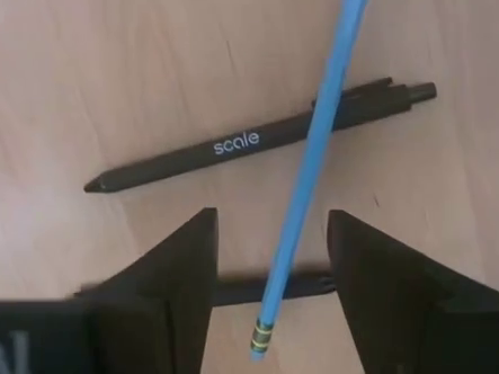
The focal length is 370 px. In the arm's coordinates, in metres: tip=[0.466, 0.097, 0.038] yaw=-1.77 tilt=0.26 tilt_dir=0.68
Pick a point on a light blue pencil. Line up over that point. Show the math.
Light blue pencil: pixel (317, 153)
Going straight down, the gripper lands at: (288, 193)
Offset right in the image ≈ 0.011 m
Offset up in the image ≈ 0.018 m
Image right, in the arm's axes = (cos(yaw), sin(yaw)) = (cos(-1.77), sin(-1.77)) = (-0.198, -0.980)
Image up, in the arm's axes = (-sin(yaw), cos(yaw)) = (0.980, -0.198)
Move = offset right · image right + offset up · image up = 0.011 · (-0.198, -0.980) + 0.018 · (0.980, -0.198) = (0.015, -0.014) m
New position = tip + move = (0.466, 0.097) + (0.015, -0.014) = (0.481, 0.083) m
Length of the move = √(0.015² + (-0.014)²) = 0.021 m
Lined up to begin with (within 0.02 m)? 0.021 ≥ 0.02, so no
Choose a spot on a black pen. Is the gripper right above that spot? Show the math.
Black pen: pixel (255, 137)
Going straight down, the gripper lands at: (288, 193)
Offset right in the image ≈ -0.013 m
Offset up in the image ≈ 0.023 m
Image right, in the arm's axes = (cos(yaw), sin(yaw)) = (cos(-1.77), sin(-1.77)) = (-0.198, -0.980)
Image up, in the arm's axes = (-sin(yaw), cos(yaw)) = (0.980, -0.198)
Move = offset right · image right + offset up · image up = -0.013 · (-0.198, -0.980) + 0.023 · (0.980, -0.198) = (0.025, 0.008) m
New position = tip + move = (0.466, 0.097) + (0.025, 0.008) = (0.491, 0.105) m
Length of the move = √(0.025² + 0.008²) = 0.026 m
Lined up (within 0.02 m)? 0.026 ≥ 0.02, so no
